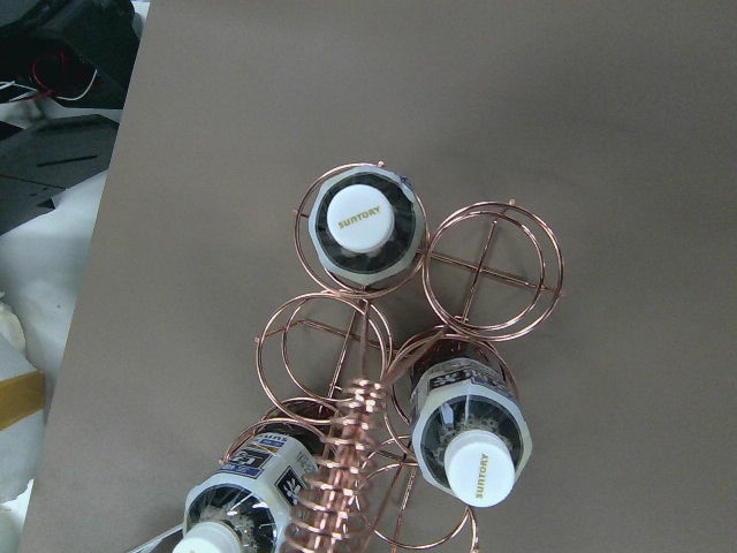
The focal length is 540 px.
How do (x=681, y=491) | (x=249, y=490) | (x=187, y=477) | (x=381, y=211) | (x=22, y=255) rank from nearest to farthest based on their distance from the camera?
(x=381, y=211) → (x=249, y=490) → (x=681, y=491) → (x=187, y=477) → (x=22, y=255)

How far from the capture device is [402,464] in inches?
17.94

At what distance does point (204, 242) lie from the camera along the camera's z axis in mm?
475

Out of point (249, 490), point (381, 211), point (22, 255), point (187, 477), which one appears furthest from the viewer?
point (22, 255)

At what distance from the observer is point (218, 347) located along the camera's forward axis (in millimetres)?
476

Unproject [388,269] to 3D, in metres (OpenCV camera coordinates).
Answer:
(0.011, -0.006, 0.298)

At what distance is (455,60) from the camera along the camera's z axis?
1.476ft

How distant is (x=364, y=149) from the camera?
459 millimetres

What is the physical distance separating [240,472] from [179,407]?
0.188 meters

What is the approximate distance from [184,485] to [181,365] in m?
0.108

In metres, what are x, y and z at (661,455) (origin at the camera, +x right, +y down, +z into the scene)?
(0.238, 0.143, 0.435)

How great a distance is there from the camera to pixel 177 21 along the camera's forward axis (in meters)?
0.474

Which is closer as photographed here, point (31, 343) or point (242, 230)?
point (242, 230)

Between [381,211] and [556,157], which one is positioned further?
[556,157]

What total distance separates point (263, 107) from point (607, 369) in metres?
0.366

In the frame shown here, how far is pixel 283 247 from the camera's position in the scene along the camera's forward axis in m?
0.468

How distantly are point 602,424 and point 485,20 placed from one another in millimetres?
349

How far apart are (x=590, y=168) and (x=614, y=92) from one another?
0.064 meters

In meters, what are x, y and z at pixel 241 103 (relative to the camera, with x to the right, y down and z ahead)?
(-0.112, -0.155, 0.470)

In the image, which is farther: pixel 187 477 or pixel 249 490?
pixel 187 477

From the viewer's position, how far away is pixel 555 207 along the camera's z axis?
1.453 ft

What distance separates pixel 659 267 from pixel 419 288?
0.194 m

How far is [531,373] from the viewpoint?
1.466ft
